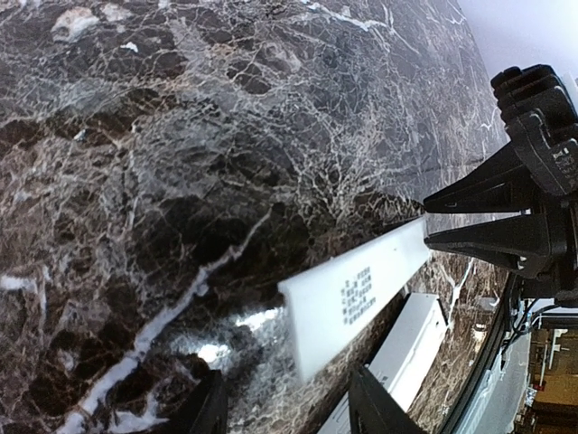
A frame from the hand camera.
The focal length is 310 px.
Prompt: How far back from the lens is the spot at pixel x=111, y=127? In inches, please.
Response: 3.2

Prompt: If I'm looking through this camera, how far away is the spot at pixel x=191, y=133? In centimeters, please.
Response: 9.8

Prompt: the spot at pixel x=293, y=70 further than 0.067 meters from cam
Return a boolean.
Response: true

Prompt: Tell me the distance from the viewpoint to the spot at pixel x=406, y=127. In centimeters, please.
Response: 18.9

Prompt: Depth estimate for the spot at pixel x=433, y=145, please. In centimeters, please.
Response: 21.4

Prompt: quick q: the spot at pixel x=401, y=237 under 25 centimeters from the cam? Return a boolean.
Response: true

